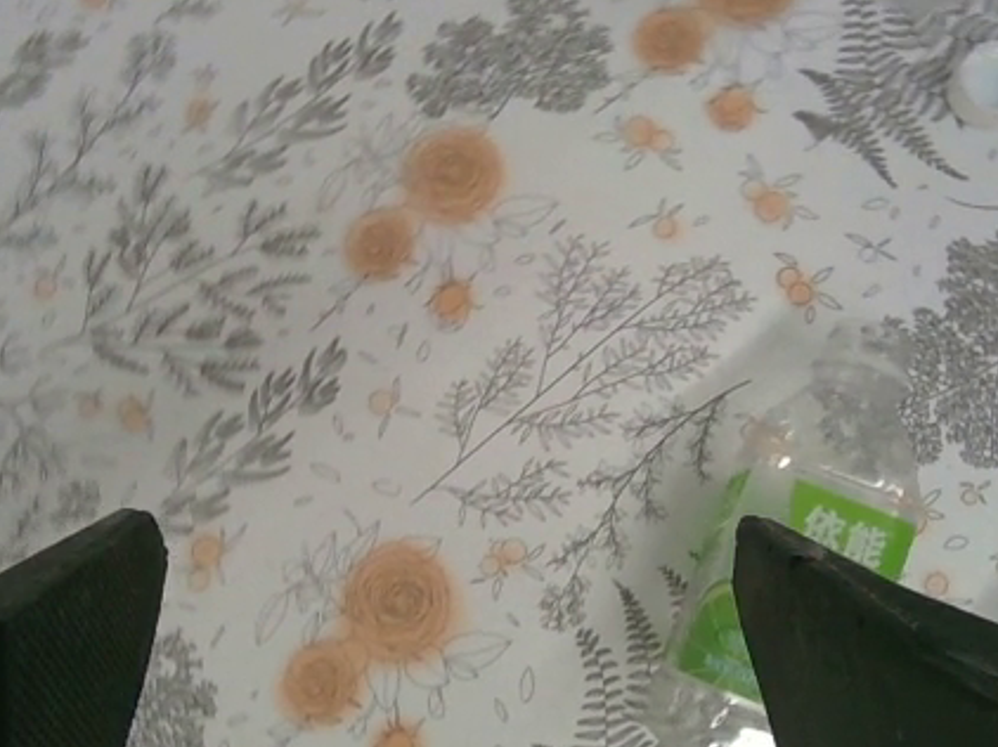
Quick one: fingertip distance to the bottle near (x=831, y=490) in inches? 7.6 inches.
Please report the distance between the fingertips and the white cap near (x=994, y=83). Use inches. 13.2 inches.
